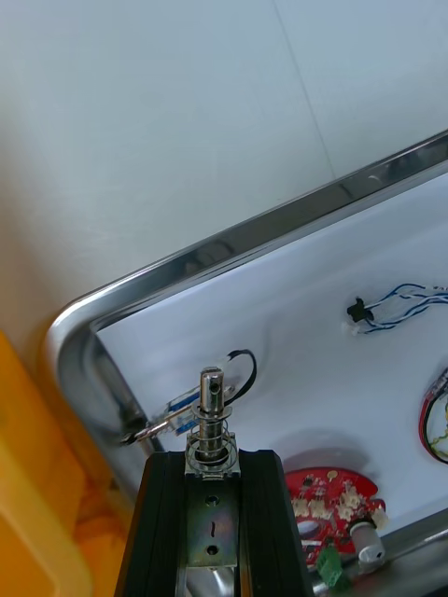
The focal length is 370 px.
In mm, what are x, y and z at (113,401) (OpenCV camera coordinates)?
(-54, 59, 193)

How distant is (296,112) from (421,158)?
6.3 cm

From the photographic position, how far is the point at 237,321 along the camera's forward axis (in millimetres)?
200

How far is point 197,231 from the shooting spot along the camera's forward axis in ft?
0.62

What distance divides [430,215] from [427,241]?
0.047ft

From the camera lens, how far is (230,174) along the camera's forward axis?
186 mm

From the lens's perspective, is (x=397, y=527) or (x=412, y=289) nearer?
(x=412, y=289)

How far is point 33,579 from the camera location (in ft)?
0.54

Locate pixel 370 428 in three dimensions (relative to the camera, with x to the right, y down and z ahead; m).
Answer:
(0.095, 0.085, 0.223)

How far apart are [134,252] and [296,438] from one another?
0.474ft

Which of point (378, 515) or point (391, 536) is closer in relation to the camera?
point (378, 515)

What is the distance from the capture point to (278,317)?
0.20 metres

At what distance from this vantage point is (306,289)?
0.20 meters

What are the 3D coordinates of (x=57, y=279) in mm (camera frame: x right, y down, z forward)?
(-81, -5, 188)

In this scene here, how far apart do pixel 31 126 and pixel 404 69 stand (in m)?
0.19

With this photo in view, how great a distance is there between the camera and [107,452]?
187 mm

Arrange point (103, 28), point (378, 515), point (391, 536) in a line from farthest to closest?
point (391, 536), point (378, 515), point (103, 28)

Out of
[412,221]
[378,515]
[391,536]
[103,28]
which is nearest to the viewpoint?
[103,28]

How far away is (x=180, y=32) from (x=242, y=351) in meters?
0.16

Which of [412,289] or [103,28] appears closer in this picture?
[103,28]

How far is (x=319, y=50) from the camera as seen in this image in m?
0.18

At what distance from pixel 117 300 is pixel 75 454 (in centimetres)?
9.8

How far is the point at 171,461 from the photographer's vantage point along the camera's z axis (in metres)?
0.10
